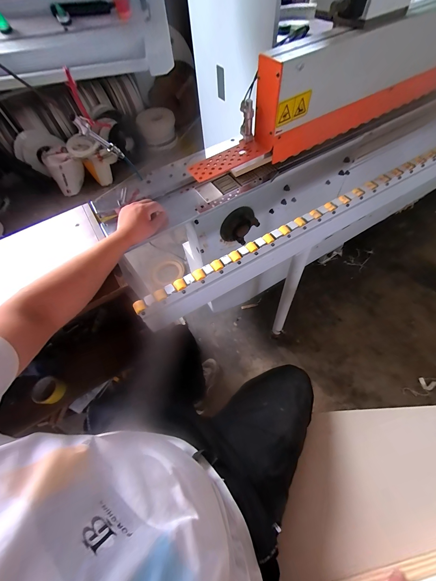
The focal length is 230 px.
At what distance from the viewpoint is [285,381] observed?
582 millimetres

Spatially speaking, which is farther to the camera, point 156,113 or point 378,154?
point 156,113

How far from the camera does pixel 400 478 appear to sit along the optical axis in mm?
527

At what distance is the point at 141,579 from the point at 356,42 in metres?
0.97

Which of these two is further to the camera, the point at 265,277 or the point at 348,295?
the point at 348,295

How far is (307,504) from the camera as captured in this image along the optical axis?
1.832 ft

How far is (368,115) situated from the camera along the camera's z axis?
2.362 ft

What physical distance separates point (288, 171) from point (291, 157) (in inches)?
1.62

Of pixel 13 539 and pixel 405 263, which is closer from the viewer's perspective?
pixel 13 539

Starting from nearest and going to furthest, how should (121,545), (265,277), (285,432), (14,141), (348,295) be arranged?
(121,545) < (285,432) < (265,277) < (348,295) < (14,141)

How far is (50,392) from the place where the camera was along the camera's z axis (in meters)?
0.78

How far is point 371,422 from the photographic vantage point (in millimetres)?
587

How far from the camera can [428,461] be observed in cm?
53.8

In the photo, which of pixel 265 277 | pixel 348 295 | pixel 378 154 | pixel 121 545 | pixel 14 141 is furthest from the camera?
pixel 14 141

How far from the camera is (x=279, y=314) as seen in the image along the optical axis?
1.04 metres

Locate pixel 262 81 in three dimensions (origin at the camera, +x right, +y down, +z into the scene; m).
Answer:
(0.103, -0.491, 0.536)

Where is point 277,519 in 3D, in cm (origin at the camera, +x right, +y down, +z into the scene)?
(11.3, 43.6, 43.5)

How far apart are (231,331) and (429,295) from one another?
3.885ft

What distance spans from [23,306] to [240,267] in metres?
0.43

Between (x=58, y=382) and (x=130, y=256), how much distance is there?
939 mm

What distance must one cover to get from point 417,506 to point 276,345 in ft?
2.77

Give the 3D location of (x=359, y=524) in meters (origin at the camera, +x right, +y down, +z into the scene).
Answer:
(0.313, 0.519, 0.505)

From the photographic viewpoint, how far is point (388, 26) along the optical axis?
0.55 m
